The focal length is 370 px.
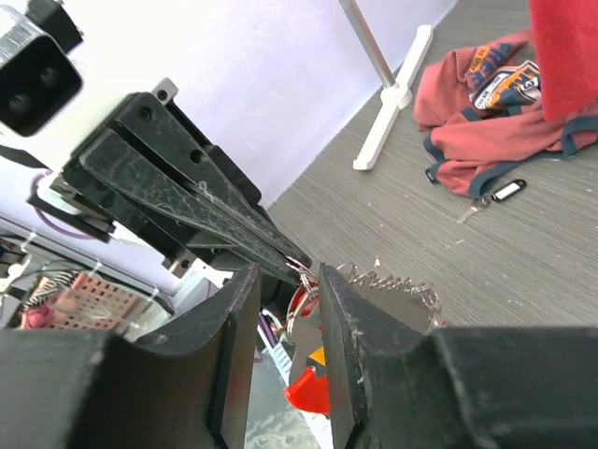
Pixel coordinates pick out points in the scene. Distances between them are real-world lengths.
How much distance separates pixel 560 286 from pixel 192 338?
1.566 feet

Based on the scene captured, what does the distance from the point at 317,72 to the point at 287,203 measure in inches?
11.47

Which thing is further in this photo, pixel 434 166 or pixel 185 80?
pixel 185 80

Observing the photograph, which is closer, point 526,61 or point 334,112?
point 526,61

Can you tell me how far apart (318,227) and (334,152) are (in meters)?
0.19

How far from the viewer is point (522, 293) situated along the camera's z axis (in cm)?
43.9

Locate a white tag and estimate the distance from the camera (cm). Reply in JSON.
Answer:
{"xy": [498, 195], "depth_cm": 51.2}

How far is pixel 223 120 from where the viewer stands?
757 mm

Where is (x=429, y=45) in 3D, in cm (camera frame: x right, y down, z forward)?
(28.7, -38.8, 77.1)

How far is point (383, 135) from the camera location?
2.301 feet

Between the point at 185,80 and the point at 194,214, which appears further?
the point at 185,80

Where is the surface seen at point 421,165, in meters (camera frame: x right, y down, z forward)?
(0.221, -0.110, 0.631)

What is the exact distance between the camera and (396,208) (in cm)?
61.8

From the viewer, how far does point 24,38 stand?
0.15m

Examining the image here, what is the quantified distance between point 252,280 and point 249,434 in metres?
0.54

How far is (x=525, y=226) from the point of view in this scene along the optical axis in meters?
0.47

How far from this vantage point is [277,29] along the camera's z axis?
716mm

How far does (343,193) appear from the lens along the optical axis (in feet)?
2.35

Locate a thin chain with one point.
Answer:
[391, 280]
